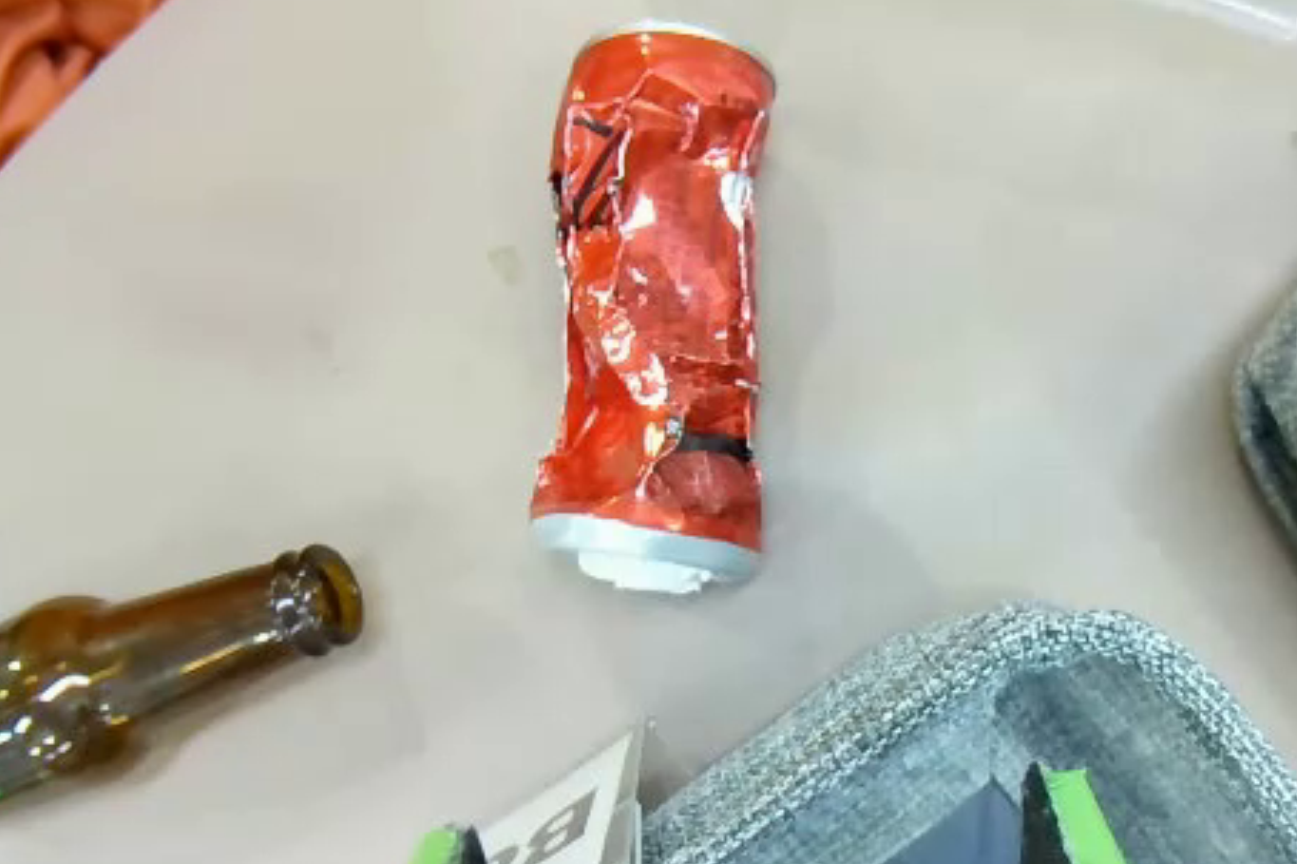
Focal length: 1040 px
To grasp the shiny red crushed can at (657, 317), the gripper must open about 0.041 metres.
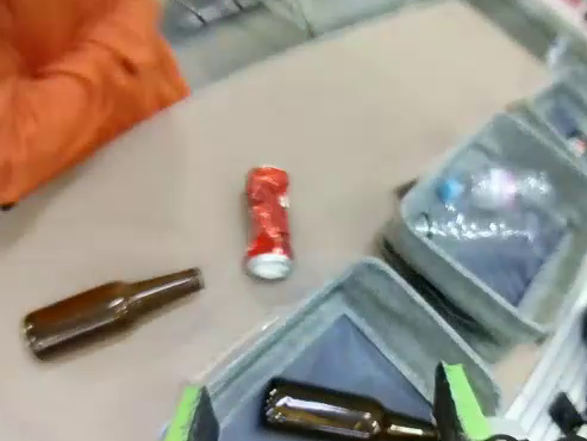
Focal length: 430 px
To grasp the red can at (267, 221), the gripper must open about 0.046 metres.
